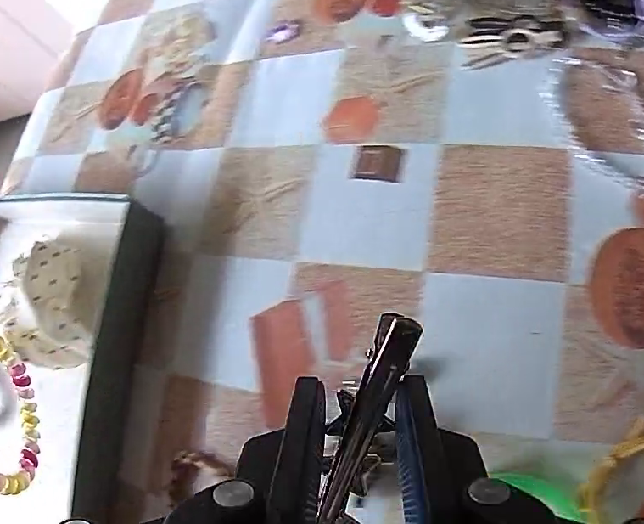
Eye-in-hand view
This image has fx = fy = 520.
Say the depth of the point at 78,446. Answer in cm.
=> 23.2 cm
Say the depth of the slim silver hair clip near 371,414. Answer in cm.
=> 12.3 cm
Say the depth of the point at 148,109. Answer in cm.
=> 34.0 cm
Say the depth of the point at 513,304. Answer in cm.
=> 21.3 cm
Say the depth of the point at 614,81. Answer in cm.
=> 22.4 cm
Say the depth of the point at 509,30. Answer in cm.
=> 24.9 cm
